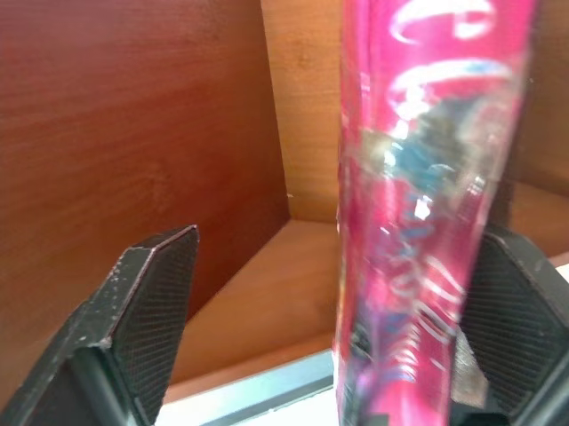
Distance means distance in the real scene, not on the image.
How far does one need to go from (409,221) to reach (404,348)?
0.028m

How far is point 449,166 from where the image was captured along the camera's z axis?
0.213ft

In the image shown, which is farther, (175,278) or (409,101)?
(175,278)

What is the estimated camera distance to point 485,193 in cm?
6.7

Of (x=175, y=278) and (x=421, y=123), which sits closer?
(x=421, y=123)

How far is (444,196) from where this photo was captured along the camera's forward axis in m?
0.067

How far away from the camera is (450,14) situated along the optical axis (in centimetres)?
5.9

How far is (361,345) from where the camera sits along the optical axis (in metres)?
0.077

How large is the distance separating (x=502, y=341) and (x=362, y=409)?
0.035 metres

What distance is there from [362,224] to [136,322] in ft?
0.160

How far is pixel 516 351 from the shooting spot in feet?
0.227

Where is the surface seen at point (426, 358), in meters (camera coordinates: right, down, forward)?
(0.030, 0.031, 0.074)

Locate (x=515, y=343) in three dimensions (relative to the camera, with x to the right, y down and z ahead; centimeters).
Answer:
(4.6, 2.6, 6.9)

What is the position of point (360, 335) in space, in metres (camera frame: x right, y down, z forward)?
(0.017, 0.027, 0.077)

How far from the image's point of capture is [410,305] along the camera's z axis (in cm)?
7.1

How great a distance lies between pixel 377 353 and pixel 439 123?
49 millimetres

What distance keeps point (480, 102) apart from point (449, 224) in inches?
0.90

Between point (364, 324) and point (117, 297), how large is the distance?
50 mm

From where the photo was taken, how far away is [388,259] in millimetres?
69

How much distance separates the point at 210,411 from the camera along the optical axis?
13.5 centimetres
